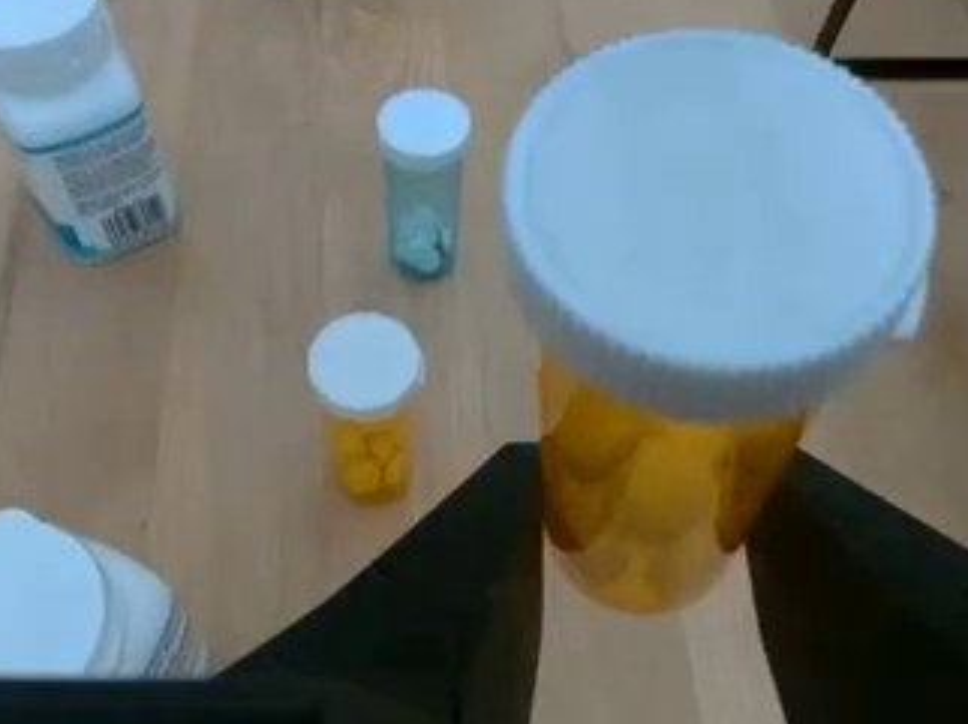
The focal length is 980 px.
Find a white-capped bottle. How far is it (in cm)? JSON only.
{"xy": [22, 7], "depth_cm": 24.8}
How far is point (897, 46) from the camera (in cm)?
40.5
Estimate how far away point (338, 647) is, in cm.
6.2
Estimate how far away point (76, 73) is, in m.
0.255
